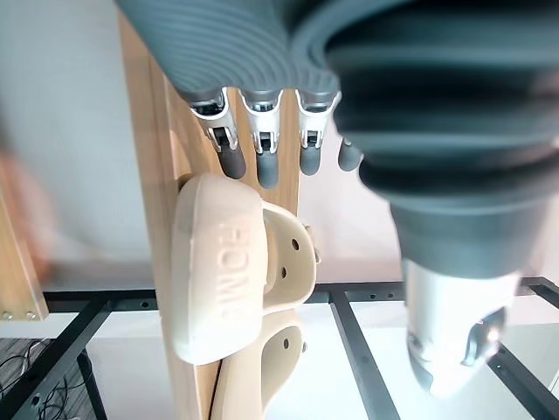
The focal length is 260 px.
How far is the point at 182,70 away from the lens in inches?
2.72

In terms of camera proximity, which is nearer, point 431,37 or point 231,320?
point 431,37

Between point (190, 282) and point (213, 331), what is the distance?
2.0cm

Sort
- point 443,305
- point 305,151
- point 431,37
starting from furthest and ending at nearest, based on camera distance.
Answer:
point 305,151 → point 443,305 → point 431,37

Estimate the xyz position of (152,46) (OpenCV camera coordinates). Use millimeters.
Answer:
(-32, -40, 62)

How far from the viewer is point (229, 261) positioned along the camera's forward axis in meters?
0.104

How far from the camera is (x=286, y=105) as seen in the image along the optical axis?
28.1cm

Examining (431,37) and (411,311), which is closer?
(431,37)

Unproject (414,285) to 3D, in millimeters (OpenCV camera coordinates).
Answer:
(31, 17, 64)

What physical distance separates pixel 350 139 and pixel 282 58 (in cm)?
2.9

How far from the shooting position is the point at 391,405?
0.248 metres

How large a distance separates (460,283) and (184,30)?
0.079 m

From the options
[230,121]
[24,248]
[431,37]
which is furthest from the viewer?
[24,248]

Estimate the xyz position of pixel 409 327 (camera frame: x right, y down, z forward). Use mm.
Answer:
(33, 29, 70)

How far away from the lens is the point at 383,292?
17.16 inches

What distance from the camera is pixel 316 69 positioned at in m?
0.067

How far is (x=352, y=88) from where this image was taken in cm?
4.9

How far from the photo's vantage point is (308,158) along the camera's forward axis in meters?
0.156

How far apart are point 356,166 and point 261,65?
9.5 centimetres

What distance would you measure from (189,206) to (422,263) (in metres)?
0.079

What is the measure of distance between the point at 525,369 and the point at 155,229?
46.2 cm

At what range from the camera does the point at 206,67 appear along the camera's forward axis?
0.068 meters

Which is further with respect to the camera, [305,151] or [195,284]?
[305,151]
